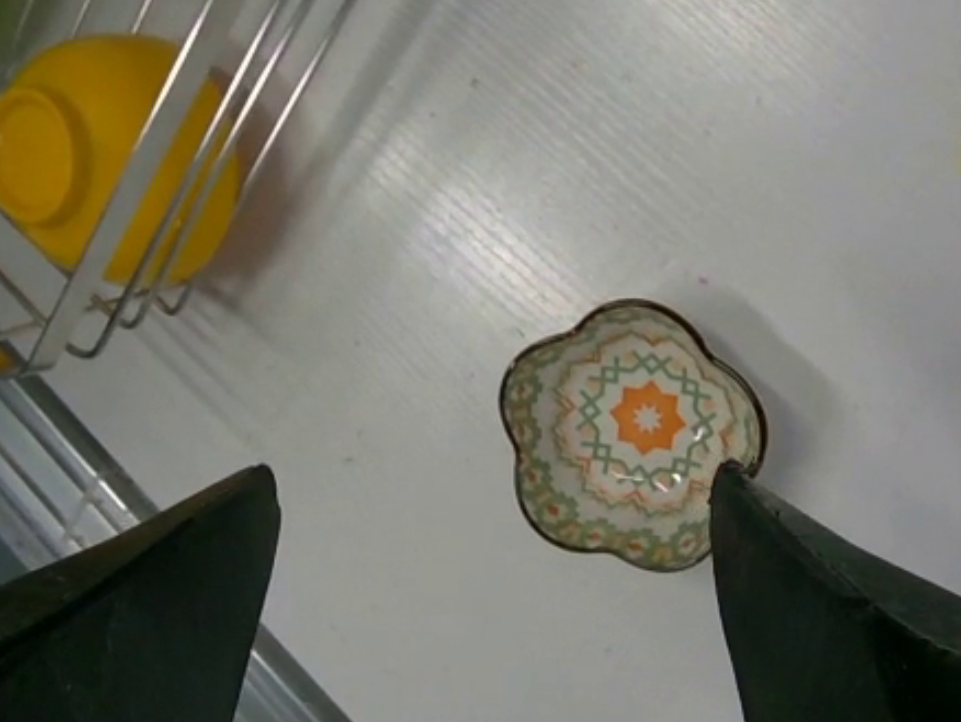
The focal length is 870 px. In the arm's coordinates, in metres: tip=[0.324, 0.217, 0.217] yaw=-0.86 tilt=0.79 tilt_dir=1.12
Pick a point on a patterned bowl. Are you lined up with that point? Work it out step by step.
Patterned bowl: pixel (639, 431)
Spot straight below the gripper: (699, 358)
Gap right in the picture ≈ -0.027 m
Gap up in the picture ≈ -0.032 m
Picture right, in the arm's axes = (cos(yaw), sin(yaw)) = (cos(-0.86), sin(-0.86)) = (0.652, -0.758)
Picture up, in the arm's axes = (-sin(yaw), cos(yaw)) = (0.758, 0.652)
Move = gap right × picture right + gap up × picture up = -0.027 × (0.652, -0.758) + (-0.032) × (0.758, 0.652) = (-0.042, 0.000) m
New position = tip + move = (0.324, 0.217) + (-0.042, 0.000) = (0.282, 0.217) m
Distance to move = √((-0.042)² + 0.000²) = 0.042 m
Lined up (within 0.02 m)? 0.042 ≥ 0.02, so no
